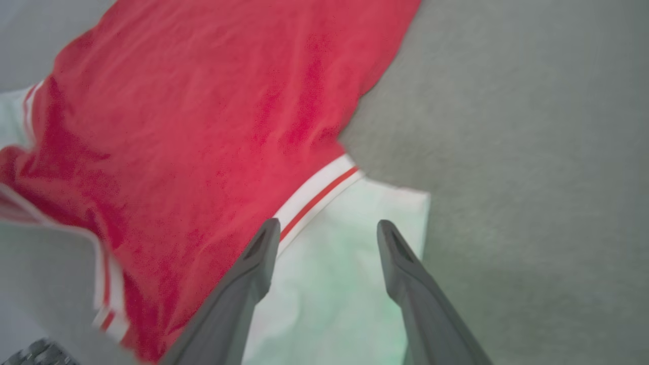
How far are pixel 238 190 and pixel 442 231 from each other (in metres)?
0.136

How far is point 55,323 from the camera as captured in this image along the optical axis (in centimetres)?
19.2

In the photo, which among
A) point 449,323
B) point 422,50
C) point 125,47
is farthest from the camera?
point 125,47

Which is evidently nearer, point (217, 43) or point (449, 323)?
point (449, 323)

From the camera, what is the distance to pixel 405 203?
6.13 inches

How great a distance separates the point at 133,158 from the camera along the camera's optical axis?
199 mm

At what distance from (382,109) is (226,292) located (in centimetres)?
15.3

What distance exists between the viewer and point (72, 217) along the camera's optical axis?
192mm

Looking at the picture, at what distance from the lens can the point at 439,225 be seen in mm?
149

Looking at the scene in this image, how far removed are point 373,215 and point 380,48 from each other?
12.9 centimetres

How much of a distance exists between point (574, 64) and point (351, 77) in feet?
0.523

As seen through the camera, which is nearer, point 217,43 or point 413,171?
point 413,171

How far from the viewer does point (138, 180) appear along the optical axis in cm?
19.1

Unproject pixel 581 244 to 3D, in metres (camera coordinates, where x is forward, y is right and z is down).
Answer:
(0.133, 0.144, 0.035)

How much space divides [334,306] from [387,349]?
0.035 metres

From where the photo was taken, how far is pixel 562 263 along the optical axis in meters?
0.132

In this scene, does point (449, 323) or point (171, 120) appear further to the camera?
point (171, 120)

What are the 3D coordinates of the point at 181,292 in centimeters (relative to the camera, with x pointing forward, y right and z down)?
(16.0, -9.3, 7.2)

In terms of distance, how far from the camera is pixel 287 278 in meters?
0.149

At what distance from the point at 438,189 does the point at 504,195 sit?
38 millimetres

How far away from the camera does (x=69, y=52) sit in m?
0.250

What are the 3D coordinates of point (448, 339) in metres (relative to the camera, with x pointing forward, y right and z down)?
(0.058, 0.030, 0.038)

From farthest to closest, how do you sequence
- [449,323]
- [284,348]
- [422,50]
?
[422,50] → [284,348] → [449,323]
